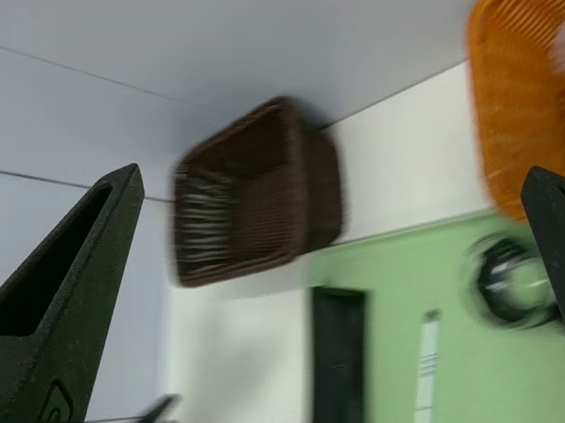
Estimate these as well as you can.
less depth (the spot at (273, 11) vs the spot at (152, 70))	the spot at (273, 11)
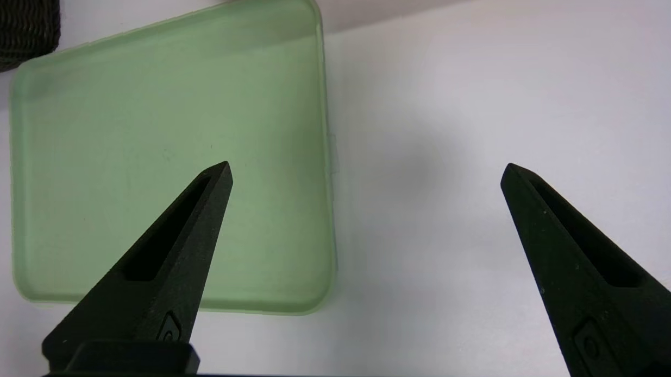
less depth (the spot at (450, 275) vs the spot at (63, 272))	the spot at (450, 275)
